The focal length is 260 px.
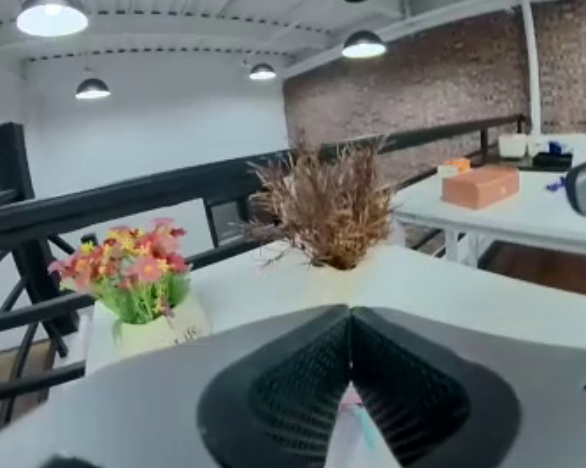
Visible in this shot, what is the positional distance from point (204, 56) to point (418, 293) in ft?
25.02

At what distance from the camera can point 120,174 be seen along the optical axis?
19.332ft

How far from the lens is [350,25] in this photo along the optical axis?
203.79 inches

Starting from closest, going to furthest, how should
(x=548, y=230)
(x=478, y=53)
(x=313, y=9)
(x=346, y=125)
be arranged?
(x=548, y=230) → (x=478, y=53) → (x=313, y=9) → (x=346, y=125)

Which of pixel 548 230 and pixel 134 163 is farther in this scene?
pixel 134 163

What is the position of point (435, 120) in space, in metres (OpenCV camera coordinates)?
(2.841, -2.234, 4.459)

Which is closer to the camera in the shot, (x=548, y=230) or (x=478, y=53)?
(x=548, y=230)

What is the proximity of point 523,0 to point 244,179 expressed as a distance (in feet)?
16.21

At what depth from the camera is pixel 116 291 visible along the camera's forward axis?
407mm

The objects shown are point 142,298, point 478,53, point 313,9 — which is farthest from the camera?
point 313,9

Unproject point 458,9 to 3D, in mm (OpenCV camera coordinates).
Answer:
(2801, -3881, 2979)

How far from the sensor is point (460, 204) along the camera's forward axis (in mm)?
915

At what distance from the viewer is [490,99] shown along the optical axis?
11.136ft

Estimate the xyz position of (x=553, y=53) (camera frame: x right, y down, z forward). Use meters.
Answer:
(3.876, -2.578, 2.174)

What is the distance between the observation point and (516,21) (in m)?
2.42

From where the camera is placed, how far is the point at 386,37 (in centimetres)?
446.2

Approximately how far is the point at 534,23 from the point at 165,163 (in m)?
8.20

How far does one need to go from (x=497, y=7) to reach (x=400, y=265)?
5.05 meters

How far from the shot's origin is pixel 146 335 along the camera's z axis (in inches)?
16.73

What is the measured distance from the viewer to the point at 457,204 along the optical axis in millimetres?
932

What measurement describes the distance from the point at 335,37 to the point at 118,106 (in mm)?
5651

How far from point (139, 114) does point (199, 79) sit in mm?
1739
